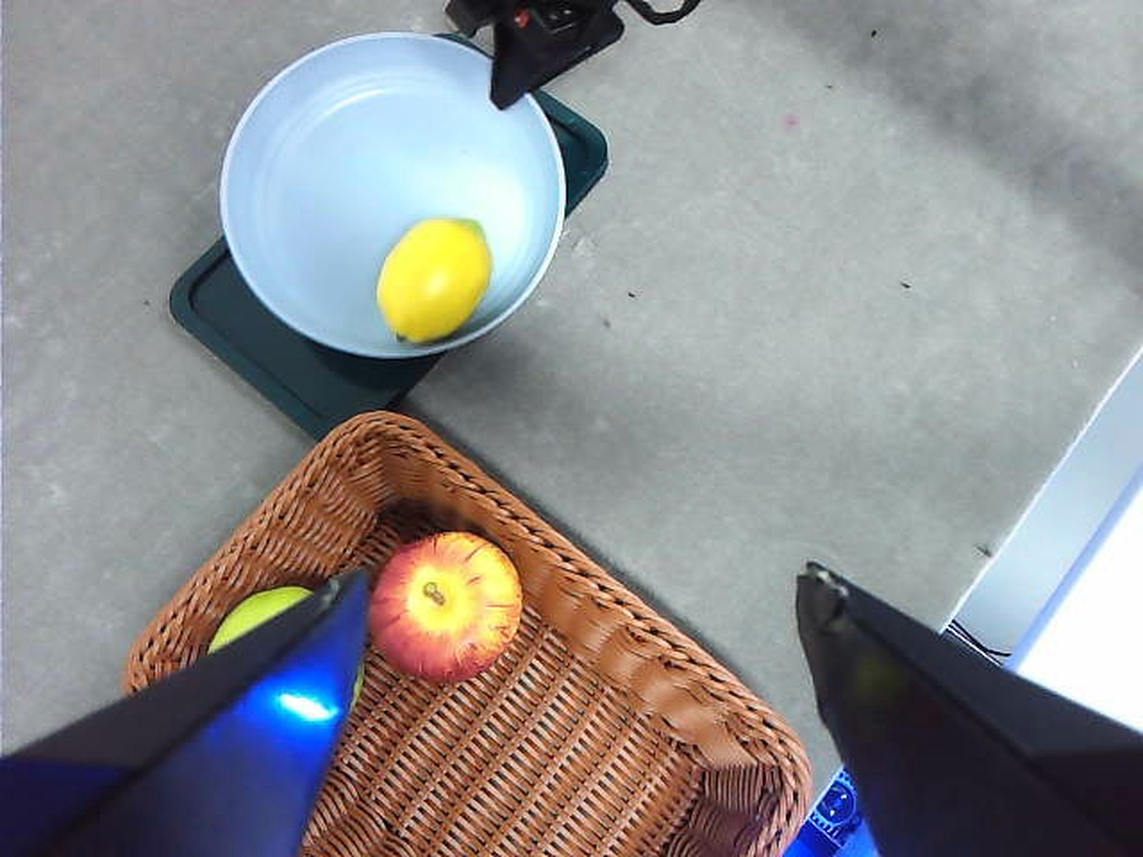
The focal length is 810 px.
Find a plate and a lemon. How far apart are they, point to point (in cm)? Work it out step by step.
Plate: pixel (340, 159), depth ≈ 51.4 cm
Lemon: pixel (434, 279), depth ≈ 45.4 cm
Difference in the image plane ≈ 11.2 cm
Depth difference = 51.4 − 45.4 = 6.0 cm
Distance = √(difference in the image plane² + depth difference²) = √(11.2² + 6.0²) = 12.7 cm
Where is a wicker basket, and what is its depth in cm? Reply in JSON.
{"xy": [536, 750], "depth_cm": 42.6}
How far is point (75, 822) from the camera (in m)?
0.066
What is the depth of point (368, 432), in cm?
42.9
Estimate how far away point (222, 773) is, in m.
0.087
